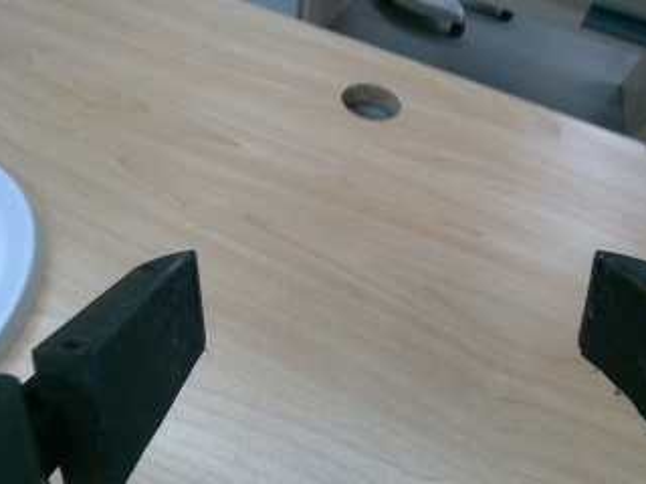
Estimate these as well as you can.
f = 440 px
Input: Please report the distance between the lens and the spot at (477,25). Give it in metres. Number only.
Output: 1.860
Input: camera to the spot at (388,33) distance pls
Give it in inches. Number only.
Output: 67.7
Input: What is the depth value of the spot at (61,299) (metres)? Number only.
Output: 0.225
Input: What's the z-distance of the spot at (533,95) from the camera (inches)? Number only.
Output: 61.8
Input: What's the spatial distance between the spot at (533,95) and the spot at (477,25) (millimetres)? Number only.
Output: 508
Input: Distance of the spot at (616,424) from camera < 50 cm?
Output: yes
